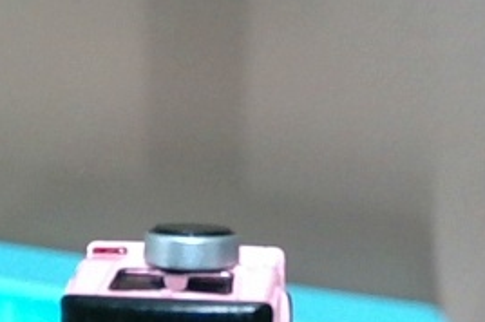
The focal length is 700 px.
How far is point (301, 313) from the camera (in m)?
0.331
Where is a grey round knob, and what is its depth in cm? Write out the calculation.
Position in the image: (187, 246)
Opposite edges: (145, 246), (237, 246)
Apparent size = 237 - 145 = 92 px
True size: about 2.2 cm
Depth = focal length * true size / apparent size = 700 * 2.2 / 92 = 16.7 cm
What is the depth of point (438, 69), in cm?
37.3
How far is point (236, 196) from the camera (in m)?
0.405
